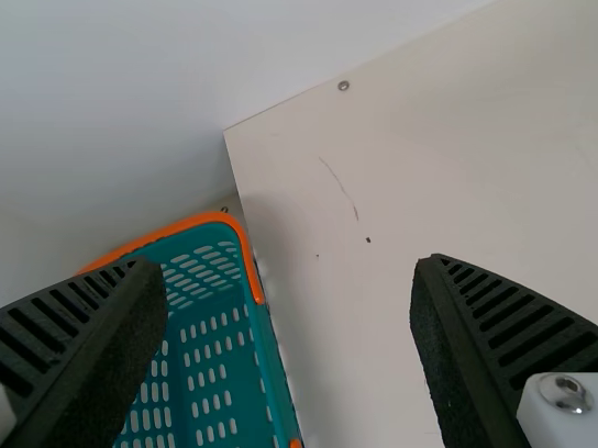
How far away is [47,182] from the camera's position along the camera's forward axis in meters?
0.582

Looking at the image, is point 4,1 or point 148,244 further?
point 148,244

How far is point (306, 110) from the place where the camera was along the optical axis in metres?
0.545

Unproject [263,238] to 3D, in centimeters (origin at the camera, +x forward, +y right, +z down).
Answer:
(50.1, -4.1, 1.7)

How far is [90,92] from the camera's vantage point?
48.2cm

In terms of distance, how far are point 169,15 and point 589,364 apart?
1.508 feet

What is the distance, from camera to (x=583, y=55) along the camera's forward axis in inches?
17.57

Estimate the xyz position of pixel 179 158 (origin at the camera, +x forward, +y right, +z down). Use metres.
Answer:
(0.605, -0.165, -0.091)

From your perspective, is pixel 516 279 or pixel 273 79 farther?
pixel 273 79

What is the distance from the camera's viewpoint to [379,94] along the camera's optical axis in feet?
1.693

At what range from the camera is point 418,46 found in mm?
523

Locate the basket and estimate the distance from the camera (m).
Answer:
(203, 412), 0.586 m

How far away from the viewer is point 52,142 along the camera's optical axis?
52.6 cm

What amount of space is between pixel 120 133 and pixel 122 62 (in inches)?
4.17

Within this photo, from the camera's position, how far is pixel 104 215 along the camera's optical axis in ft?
2.206

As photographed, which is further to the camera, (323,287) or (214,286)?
(214,286)

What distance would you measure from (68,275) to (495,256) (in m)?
0.609

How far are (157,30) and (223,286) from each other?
0.338m
